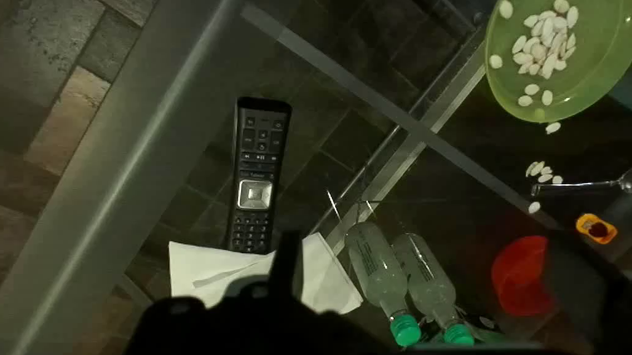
If the items were listed from top to bottom as they appear in the image, would the pale seeds come after the remote?
no
After releasing the remote, which way in the camera image should the wrist move to get to the pale seeds, right or left?
right
For someone behind the camera facing the same way, is the pale seeds on their left-hand side?
no
